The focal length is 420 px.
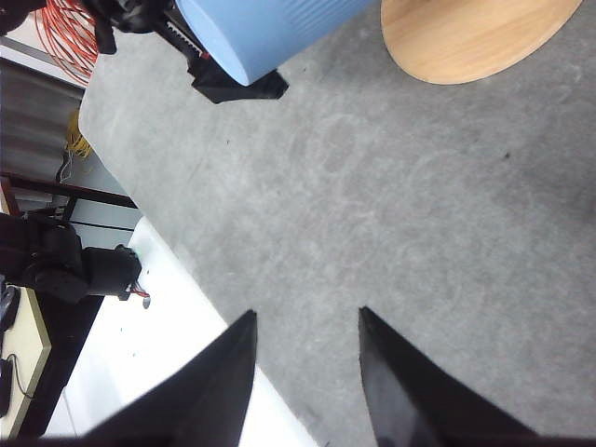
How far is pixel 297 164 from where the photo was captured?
391 mm

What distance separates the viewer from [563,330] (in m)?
0.23

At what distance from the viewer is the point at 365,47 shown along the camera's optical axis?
359 mm

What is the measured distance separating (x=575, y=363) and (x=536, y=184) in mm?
102

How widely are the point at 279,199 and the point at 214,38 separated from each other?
0.688 ft

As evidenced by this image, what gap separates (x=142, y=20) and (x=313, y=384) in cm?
29.1

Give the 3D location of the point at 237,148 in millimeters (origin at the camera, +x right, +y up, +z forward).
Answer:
(-74, 80, 455)

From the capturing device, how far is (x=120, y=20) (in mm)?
271

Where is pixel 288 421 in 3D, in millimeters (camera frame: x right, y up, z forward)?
(-15, -166, 352)

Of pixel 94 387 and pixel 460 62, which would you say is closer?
pixel 460 62

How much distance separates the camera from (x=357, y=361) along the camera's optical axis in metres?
0.32

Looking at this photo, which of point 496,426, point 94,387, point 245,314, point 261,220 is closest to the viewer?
point 496,426

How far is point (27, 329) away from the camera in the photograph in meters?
0.80

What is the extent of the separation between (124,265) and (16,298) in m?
0.49

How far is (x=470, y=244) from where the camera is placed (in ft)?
0.90

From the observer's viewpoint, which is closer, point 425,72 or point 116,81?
point 425,72

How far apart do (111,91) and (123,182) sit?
0.620ft

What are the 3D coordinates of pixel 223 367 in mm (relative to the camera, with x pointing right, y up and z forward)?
(-17, -31, 89)

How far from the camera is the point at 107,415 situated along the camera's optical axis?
55.3cm

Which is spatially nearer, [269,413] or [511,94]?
[511,94]

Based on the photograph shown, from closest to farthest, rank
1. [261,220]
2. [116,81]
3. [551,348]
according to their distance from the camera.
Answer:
1. [551,348]
2. [261,220]
3. [116,81]

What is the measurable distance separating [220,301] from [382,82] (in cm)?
26.4

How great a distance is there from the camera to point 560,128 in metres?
0.25
